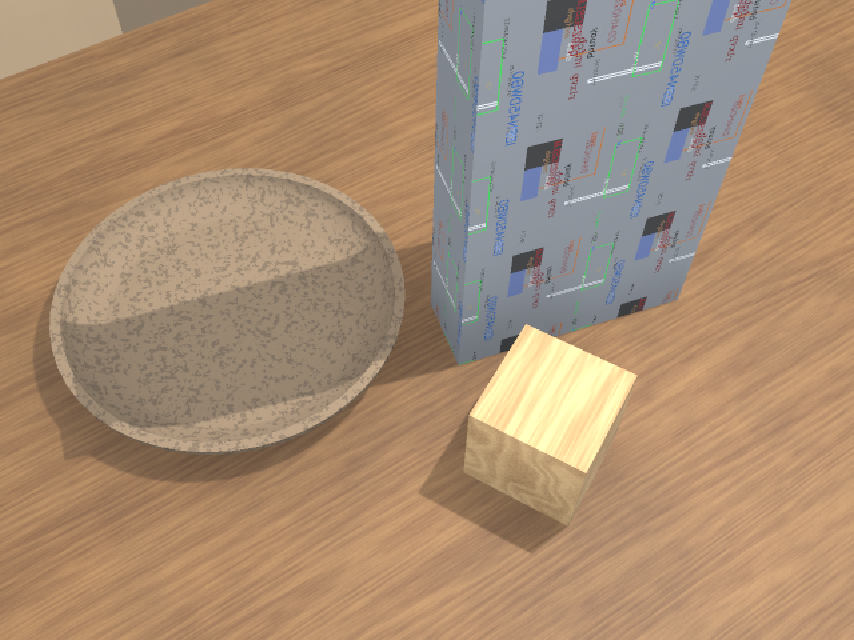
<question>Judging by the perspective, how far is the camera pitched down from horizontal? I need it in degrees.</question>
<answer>55</answer>
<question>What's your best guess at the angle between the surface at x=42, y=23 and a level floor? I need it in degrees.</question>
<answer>90</answer>
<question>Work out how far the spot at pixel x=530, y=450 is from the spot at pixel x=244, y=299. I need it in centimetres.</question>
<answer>15.0</answer>
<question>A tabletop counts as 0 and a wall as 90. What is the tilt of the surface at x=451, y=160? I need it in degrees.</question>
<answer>90</answer>
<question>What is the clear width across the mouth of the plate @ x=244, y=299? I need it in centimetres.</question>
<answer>13.7</answer>
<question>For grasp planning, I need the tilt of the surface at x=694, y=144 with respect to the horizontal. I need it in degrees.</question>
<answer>90</answer>
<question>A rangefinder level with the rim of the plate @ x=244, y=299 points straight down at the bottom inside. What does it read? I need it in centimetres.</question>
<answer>1.4</answer>
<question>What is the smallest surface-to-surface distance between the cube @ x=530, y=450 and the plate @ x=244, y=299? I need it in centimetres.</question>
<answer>4.6</answer>
